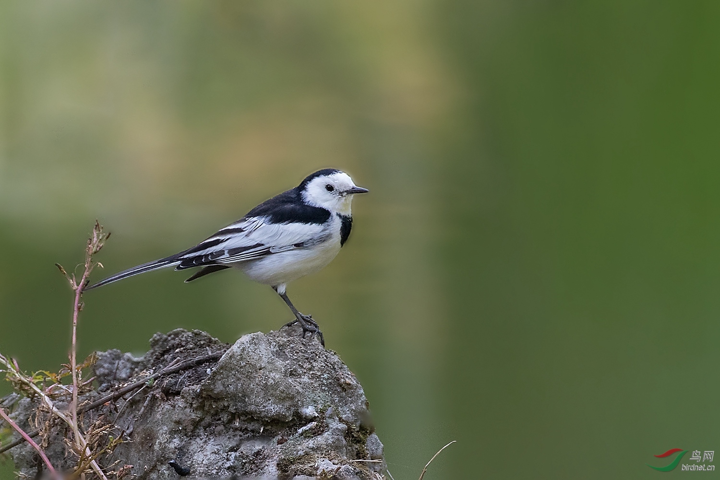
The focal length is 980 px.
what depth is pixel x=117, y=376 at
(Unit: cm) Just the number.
50.5
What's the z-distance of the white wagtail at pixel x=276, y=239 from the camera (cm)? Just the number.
57.2
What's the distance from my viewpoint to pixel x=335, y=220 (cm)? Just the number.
58.4
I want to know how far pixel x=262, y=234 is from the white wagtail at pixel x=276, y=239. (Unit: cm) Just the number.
0.8
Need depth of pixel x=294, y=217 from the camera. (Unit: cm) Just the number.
58.0
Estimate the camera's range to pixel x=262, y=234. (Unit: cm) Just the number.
57.3
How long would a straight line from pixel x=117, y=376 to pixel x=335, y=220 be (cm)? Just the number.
15.9
